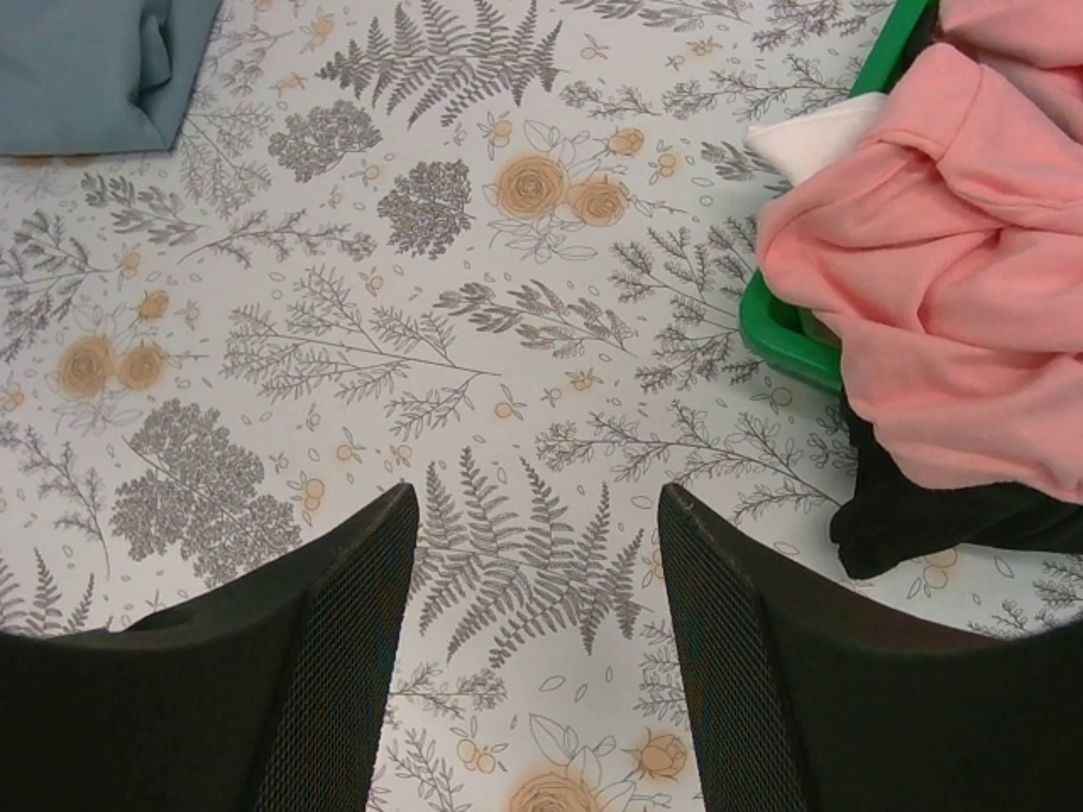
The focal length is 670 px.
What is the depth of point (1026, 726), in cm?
4.0
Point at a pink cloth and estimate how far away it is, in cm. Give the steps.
Position in the image: (931, 246)
Edges: (920, 56), (920, 484)
Span in pixels = 484 - 56 = 428 px
Actual span ~ 13.9 cm
Depth = focal length * actual span / span in pixels = 670 * 13.9 / 428 = 21.8 cm
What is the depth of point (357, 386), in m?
0.357
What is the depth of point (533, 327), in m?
0.345
